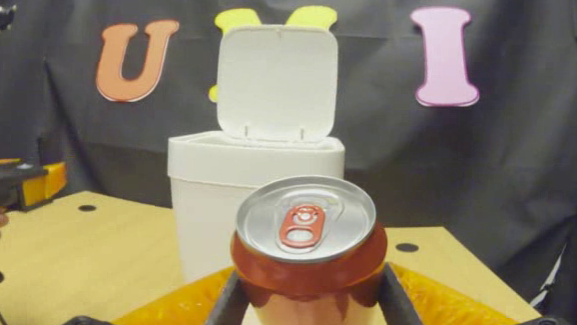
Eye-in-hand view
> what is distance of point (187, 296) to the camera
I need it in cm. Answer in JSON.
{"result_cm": 11.1}
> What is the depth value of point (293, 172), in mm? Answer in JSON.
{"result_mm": 322}
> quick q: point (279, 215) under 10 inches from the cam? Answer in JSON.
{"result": true}
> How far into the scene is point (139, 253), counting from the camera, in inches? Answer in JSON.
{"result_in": 23.5}
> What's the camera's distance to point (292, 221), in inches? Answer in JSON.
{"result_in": 4.8}
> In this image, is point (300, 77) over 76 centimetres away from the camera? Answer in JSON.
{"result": false}
